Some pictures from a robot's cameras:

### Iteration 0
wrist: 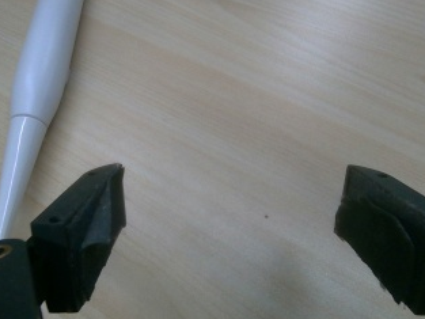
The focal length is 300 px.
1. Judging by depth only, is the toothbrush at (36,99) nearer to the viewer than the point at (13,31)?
Yes
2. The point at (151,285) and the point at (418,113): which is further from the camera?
The point at (418,113)
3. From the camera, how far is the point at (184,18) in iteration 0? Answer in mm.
Roughly 208 millimetres

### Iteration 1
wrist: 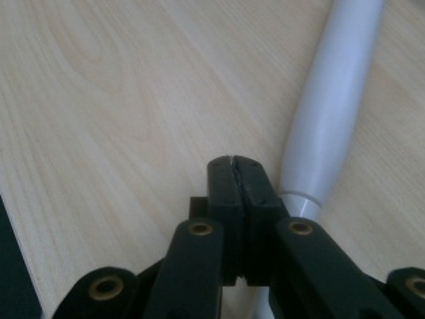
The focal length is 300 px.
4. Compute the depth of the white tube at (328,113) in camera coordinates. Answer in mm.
Roughly 122 millimetres

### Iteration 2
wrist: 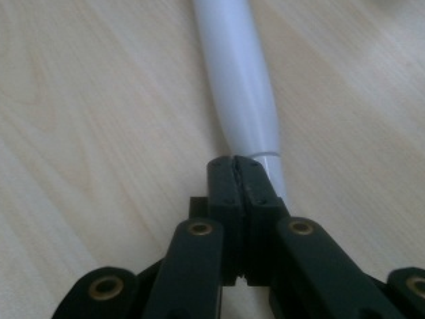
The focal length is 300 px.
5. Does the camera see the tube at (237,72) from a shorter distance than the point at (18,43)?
Yes
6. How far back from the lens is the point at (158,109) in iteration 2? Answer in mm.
Roughly 133 millimetres
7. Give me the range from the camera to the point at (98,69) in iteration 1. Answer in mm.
Roughly 148 millimetres

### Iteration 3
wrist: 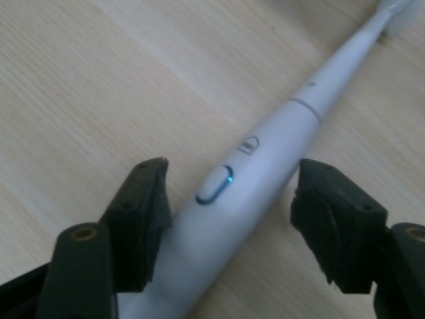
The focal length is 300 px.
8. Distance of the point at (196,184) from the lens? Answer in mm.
Roughly 123 millimetres
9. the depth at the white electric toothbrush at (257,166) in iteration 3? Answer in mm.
Roughly 111 millimetres
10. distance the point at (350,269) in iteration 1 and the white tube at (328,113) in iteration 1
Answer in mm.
Roughly 80 millimetres
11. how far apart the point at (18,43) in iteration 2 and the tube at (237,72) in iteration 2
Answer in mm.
Roughly 107 millimetres
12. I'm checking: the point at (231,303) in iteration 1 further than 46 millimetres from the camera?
Yes
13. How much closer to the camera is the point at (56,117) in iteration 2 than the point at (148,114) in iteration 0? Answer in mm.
41 millimetres
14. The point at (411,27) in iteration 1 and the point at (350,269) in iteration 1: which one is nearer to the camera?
The point at (350,269) in iteration 1
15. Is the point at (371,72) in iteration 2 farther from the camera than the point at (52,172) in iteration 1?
Yes
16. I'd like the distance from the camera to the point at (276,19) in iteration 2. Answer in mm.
Roughly 160 millimetres
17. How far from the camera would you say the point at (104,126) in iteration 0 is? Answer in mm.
Roughly 161 millimetres
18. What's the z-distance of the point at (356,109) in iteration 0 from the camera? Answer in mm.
Roughly 176 millimetres
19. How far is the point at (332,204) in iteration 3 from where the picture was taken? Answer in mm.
Roughly 75 millimetres
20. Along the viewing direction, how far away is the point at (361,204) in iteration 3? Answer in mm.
Roughly 69 millimetres
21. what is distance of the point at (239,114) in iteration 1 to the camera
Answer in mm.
Roughly 144 millimetres
